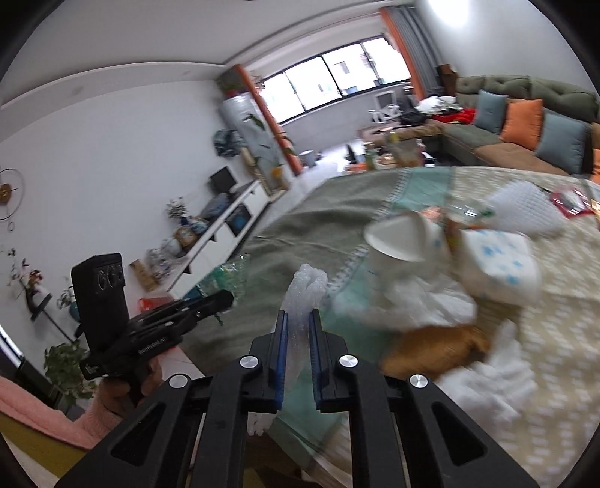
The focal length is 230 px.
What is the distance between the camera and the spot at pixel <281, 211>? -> That's 263.2 cm.
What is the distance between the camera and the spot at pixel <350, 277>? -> That's 23.9 cm.
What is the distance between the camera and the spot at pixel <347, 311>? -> That's 20.7 cm.
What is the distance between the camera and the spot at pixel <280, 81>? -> That's 372.7 cm.
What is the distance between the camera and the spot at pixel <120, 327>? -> That's 15.8 cm.
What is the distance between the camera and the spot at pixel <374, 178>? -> That's 39.1 cm.
